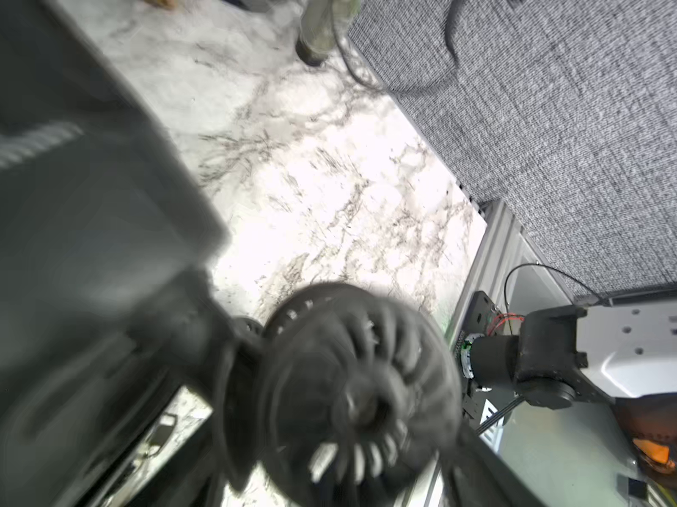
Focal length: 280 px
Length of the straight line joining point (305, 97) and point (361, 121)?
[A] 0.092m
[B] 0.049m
A
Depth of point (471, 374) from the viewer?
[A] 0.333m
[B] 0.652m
A
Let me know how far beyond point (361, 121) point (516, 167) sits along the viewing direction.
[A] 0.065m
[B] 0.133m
A
